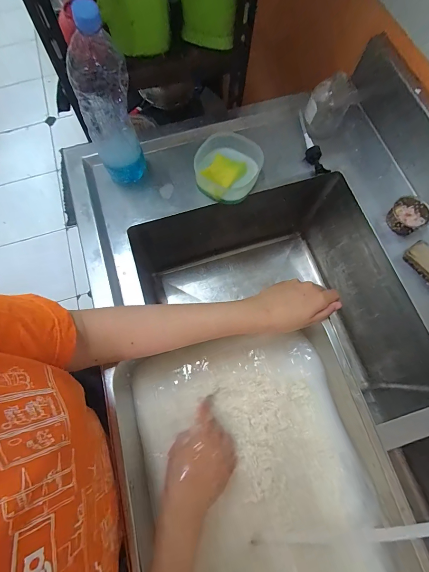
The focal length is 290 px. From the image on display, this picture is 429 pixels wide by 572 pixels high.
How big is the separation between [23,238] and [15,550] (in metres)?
1.61

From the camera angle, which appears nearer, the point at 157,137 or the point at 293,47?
the point at 157,137

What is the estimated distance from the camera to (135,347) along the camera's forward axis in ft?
1.14

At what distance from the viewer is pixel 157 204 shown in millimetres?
622

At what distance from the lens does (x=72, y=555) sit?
0.21 m

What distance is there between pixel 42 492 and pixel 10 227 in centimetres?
175.0

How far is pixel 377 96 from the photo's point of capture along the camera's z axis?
71.1 cm

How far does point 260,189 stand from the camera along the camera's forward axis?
0.63 m

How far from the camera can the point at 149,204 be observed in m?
0.62

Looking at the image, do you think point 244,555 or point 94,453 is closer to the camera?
point 94,453

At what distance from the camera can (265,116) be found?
2.236ft

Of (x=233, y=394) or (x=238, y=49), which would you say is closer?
(x=233, y=394)

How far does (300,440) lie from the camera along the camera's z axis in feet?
1.45

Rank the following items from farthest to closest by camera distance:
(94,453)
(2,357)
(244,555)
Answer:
(244,555) > (94,453) > (2,357)

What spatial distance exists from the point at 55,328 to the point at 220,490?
0.28 m

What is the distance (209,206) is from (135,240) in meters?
0.18

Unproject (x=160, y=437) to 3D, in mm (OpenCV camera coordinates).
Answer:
(-81, 226, 434)

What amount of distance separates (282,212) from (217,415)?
533mm

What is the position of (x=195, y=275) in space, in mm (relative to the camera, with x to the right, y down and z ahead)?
(-63, -34, 901)

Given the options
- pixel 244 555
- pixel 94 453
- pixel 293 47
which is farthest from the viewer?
pixel 293 47

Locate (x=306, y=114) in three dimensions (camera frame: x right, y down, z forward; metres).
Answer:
(0.206, -0.389, 0.658)

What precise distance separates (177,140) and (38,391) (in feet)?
1.97

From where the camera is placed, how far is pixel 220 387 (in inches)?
17.73
